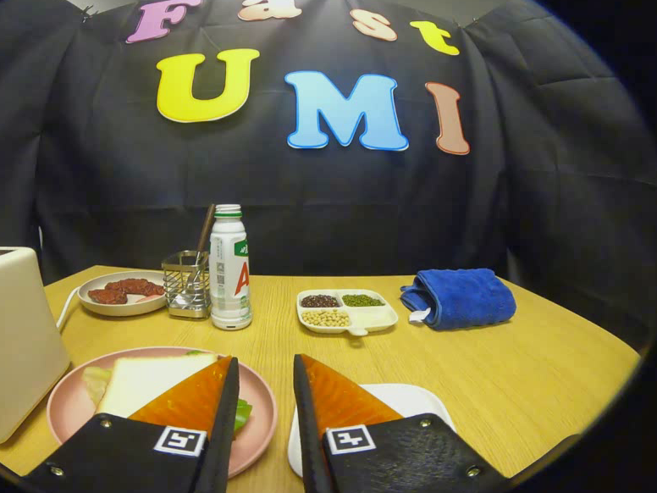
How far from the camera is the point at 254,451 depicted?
0.456ft

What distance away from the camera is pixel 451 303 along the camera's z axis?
0.409 metres

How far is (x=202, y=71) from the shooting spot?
61.3cm

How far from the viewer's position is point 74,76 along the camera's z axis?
1.545ft

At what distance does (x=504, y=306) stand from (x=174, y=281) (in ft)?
1.890

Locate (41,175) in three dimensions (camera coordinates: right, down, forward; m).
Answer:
(-0.933, -0.291, 0.518)

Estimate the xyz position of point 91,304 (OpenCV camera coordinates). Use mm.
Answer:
(-394, 116, 334)

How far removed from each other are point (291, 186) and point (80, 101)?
2.691 feet

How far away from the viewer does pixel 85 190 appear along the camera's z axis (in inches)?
22.76

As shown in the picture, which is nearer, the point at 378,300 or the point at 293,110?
the point at 378,300

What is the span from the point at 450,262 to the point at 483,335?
0.505 meters

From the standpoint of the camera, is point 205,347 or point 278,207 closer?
point 205,347

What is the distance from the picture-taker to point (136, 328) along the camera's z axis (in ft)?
1.119

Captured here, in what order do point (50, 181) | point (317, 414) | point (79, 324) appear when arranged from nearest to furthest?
point (317, 414), point (79, 324), point (50, 181)

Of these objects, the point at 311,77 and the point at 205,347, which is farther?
the point at 311,77

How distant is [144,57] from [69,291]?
0.872 meters

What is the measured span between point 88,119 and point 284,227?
76.4cm

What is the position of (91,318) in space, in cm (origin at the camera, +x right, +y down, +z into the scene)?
(-40.0, 14.6, 33.5)

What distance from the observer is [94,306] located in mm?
335

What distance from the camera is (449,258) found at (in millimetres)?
853

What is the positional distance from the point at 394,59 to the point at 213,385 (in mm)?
1044

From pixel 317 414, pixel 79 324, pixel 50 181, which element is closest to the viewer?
pixel 317 414

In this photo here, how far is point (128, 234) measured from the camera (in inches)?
24.98
